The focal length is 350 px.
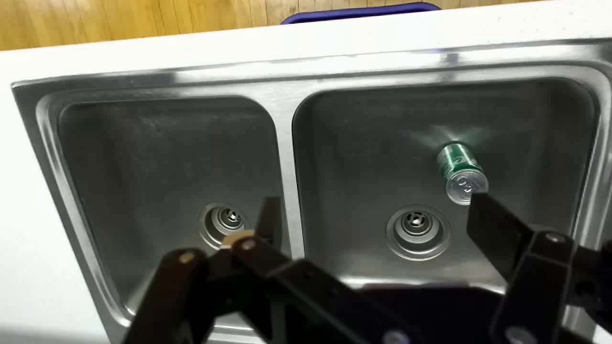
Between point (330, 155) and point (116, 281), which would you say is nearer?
point (330, 155)

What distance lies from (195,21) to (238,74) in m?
1.20

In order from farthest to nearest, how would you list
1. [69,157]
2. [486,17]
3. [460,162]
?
[69,157]
[460,162]
[486,17]

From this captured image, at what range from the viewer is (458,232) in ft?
2.00

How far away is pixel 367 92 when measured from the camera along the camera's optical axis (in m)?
0.55

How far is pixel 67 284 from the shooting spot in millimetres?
709

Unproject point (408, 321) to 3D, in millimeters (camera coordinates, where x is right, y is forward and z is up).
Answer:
(24, 83, -35)

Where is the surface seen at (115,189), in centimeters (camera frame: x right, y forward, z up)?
(-36.8, 67.2, -3.1)

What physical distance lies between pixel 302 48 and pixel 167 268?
380 mm

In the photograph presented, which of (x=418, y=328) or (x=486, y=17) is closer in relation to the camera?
(x=418, y=328)

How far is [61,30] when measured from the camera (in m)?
1.62

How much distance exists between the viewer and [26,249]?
692mm

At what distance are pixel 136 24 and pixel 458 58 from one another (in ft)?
5.10

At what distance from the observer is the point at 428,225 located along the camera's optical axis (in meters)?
0.63

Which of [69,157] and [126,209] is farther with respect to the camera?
[126,209]

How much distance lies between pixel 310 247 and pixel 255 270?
1.508ft

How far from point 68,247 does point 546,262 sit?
78.3 cm

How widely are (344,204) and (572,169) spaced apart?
0.33m

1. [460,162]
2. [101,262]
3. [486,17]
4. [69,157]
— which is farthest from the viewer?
[101,262]

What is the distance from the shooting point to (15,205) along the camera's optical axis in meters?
0.65

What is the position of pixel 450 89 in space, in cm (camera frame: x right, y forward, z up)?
(21.1, 52.2, 12.5)

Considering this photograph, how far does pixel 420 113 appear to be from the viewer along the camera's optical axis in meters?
0.55

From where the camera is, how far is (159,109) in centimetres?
62.0
